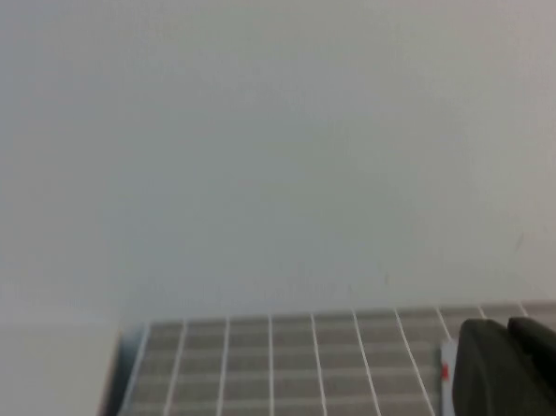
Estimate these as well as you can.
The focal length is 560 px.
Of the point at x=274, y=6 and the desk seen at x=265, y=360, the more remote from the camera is the desk seen at x=265, y=360.
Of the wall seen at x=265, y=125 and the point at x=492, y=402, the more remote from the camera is the wall seen at x=265, y=125.
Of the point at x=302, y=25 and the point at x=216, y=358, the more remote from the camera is the point at x=216, y=358.
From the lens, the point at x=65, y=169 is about 21.7 inches away.
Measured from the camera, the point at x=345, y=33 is 20.4 inches away.
